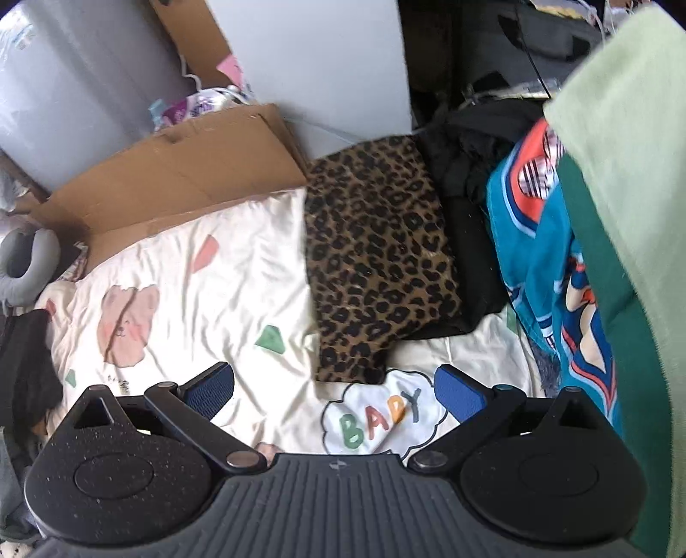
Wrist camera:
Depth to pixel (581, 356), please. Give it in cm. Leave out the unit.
25.1
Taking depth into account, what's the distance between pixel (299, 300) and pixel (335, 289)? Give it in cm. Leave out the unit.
6.7
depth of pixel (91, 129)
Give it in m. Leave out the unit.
0.455
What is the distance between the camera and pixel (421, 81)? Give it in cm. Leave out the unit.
61.7
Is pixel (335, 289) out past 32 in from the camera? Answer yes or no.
No
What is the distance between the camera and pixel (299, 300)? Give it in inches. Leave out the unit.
18.7
